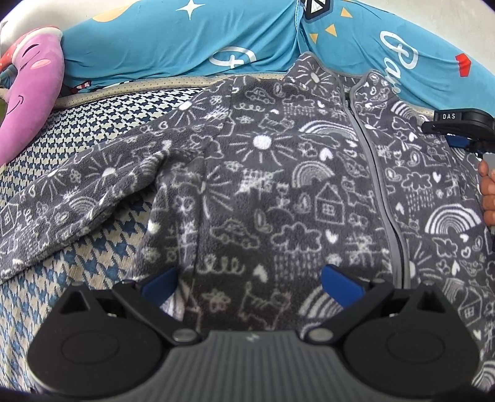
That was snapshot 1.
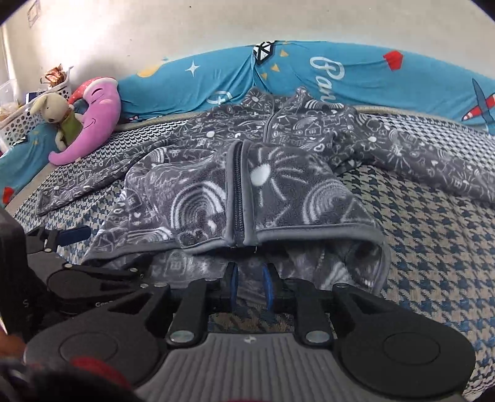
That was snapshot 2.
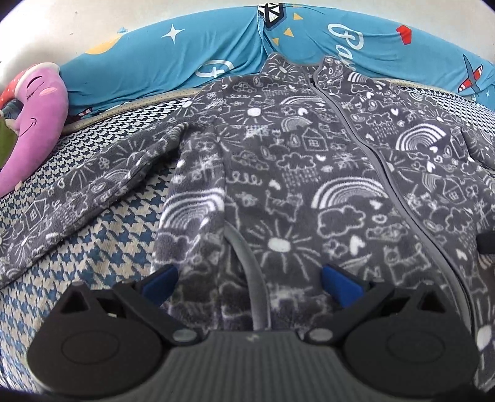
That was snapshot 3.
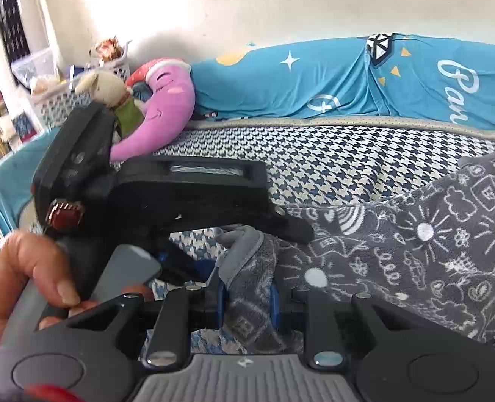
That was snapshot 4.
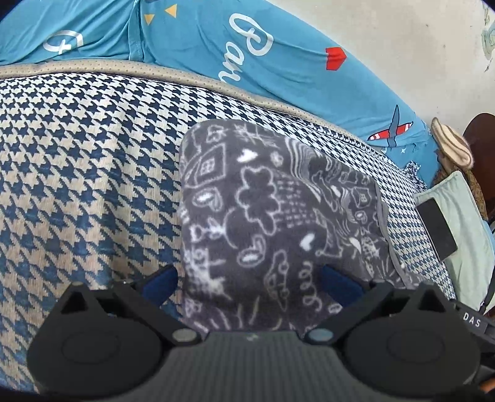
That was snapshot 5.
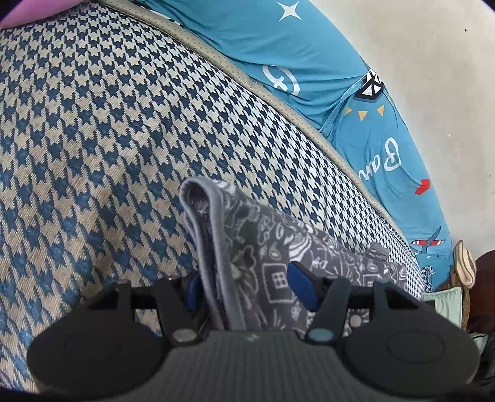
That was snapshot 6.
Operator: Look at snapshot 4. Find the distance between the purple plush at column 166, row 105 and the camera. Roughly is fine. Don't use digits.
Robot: six hundred forty millimetres
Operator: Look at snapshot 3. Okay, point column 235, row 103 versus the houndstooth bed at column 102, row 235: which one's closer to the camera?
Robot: the houndstooth bed at column 102, row 235
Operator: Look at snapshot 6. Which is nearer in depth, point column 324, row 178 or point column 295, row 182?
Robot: point column 295, row 182
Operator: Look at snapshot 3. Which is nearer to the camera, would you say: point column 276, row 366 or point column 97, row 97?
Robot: point column 276, row 366
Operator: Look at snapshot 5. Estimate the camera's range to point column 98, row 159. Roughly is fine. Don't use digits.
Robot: one hundred seventy millimetres
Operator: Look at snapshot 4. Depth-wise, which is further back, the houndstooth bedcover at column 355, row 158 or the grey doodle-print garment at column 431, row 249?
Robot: the houndstooth bedcover
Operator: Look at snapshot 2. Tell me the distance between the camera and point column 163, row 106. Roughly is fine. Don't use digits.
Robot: six hundred fourteen millimetres
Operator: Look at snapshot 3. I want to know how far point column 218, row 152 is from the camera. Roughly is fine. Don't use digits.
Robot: two hundred five millimetres
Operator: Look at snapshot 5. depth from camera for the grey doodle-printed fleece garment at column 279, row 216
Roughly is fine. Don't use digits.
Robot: one hundred thirty-five millimetres
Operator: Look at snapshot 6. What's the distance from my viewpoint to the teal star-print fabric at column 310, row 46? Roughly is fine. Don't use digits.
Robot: three hundred three millimetres
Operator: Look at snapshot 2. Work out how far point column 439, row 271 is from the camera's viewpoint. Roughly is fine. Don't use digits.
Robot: one hundred sixty-seven millimetres
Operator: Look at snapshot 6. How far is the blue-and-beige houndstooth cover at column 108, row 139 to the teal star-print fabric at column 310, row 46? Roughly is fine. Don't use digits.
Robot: three hundred thirty-seven millimetres
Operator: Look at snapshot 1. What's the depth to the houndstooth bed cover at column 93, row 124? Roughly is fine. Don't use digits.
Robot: two hundred sixty-eight millimetres
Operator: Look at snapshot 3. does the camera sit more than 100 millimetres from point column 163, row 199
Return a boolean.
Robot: true
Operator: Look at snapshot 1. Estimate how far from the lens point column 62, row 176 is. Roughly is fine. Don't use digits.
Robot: one hundred eighty-two millimetres
